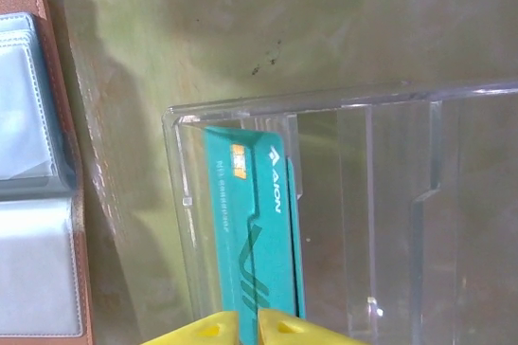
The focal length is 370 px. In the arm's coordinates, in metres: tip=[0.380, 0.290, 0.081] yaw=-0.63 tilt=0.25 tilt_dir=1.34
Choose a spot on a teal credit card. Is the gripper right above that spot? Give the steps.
Teal credit card: at (262, 233)
Spot straight below the gripper: (255, 281)
Offset right in the image ~ 0.003 m
Offset up in the image ~ 0.017 m
Image right, in the arm's axes = (cos(yaw), sin(yaw)) = (cos(-0.63), sin(-0.63)) = (0.808, -0.589)
Image up, in the arm's axes = (-sin(yaw), cos(yaw)) = (0.589, 0.808)
Move = offset right * image right + offset up * image up = 0.003 * (0.808, -0.589) + 0.017 * (0.589, 0.808) = (0.012, 0.012) m
New position = tip + move = (0.380, 0.290) + (0.012, 0.012) = (0.392, 0.302) m
Distance to move = sqrt(0.012**2 + 0.012**2) = 0.017 m
Lined up (within 0.02 m)? 0.017 < 0.02, so yes
